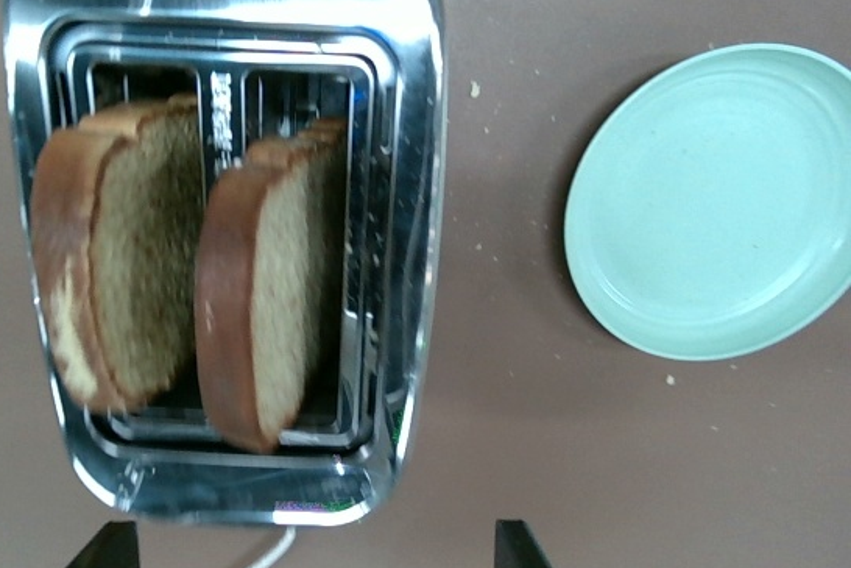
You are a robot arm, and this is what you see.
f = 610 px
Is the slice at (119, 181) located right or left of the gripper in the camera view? left
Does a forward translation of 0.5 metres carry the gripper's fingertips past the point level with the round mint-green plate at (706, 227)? yes
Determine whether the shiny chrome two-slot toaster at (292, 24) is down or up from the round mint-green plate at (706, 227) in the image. up
